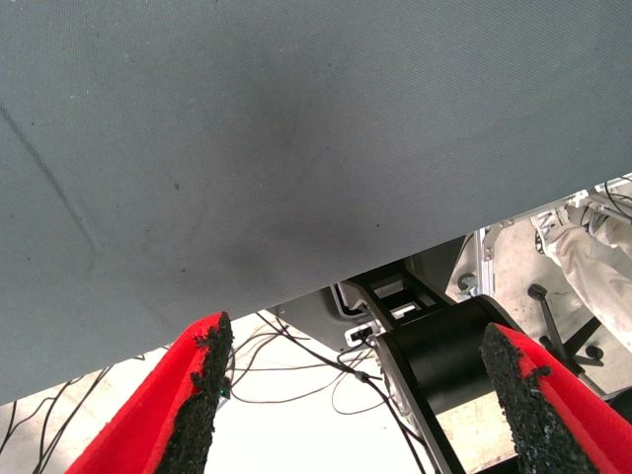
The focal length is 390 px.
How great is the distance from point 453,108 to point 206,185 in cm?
12.4

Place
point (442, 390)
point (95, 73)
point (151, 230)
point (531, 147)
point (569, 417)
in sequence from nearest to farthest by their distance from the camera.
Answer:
point (569, 417) < point (95, 73) < point (151, 230) < point (531, 147) < point (442, 390)

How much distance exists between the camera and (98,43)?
0.145 meters

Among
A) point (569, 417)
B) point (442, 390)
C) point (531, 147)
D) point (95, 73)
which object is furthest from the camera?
point (442, 390)

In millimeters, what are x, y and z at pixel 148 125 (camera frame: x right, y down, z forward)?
(-74, -49, 161)

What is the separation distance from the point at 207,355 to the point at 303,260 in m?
0.125

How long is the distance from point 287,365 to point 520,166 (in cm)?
126.0

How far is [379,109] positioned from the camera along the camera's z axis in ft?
0.585

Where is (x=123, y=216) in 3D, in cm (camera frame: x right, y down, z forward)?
(-9.1, -1.1, 17.5)

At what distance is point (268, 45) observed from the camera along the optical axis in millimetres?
157

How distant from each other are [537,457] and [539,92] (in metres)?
0.178

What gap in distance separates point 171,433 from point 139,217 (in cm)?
13.6

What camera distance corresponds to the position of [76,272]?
0.181 metres

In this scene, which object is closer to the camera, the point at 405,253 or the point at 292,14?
the point at 292,14

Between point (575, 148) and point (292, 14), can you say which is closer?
point (292, 14)

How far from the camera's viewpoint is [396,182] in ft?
0.643

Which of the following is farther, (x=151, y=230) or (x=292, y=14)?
(x=151, y=230)

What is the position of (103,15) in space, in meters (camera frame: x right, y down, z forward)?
(-0.082, -0.084, 0.142)

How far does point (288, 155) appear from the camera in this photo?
17.9 centimetres

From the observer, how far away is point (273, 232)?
0.636ft

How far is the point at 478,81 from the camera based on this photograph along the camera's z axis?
182 millimetres

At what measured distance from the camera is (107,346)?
0.661 feet

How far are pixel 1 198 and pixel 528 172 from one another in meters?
0.255
